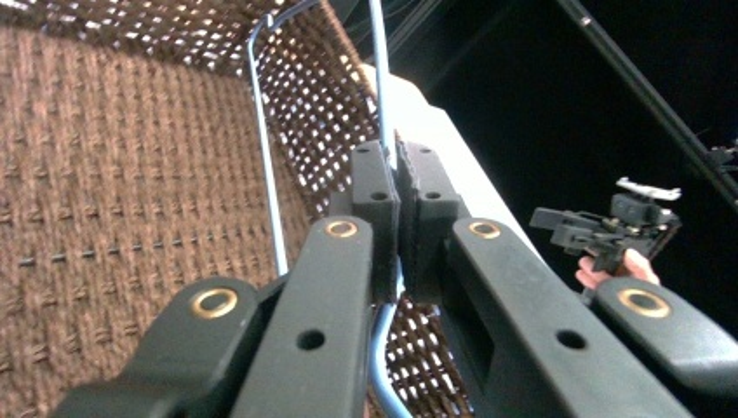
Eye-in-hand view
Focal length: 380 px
Question: What depth would a depth sensor at the camera report for the surface at (44, 220)? I need it in centimetres. Round it. Digits only.
Answer: 20

Question: Now find how far the surface at (58, 188) is from the surface at (63, 392). I need it in centimetres. Round it. Digits only.
Answer: 11

Question: From the camera, how far is the surface at (63, 392)? I need it in centimetres. Round it. Digits only.
Answer: 17

Question: Is the surface at (620, 256) out past 90 cm from the camera? Reply YES or NO.
Answer: NO

Question: I'd like to know how much farther the surface at (58, 188) is than the surface at (489, 286) from where the camera is. I need it in centimetres. Round it. Digits only.
Answer: 15

Question: Which lies at the greater depth: the surface at (514, 155) or the surface at (63, 61)?
Answer: surface at (514, 155)

Question: distance from the surface at (63, 61) to the surface at (44, 220)? I need it in centimetres. Round it. Digits only.
Answer: 13

